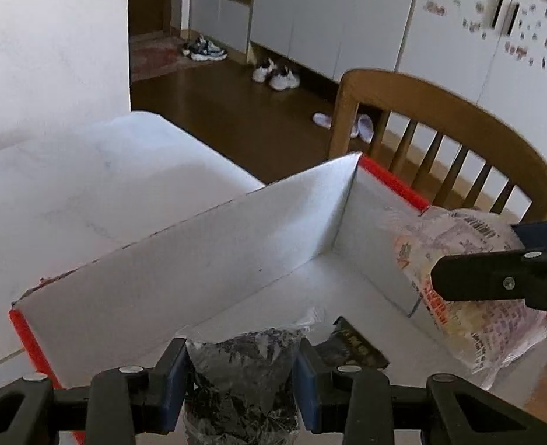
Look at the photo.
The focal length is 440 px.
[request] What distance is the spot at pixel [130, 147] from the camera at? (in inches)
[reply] It's about 19.8 in away.
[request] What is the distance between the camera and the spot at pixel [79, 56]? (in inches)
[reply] Around 42.8 in.
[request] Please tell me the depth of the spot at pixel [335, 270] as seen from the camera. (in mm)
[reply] Approximately 397 mm.
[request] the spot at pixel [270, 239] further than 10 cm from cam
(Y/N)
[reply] Y.
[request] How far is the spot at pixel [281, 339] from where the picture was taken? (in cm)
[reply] Its depth is about 14.1 cm.
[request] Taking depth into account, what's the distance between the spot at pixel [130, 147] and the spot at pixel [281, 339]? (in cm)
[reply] It's about 42.1 cm.
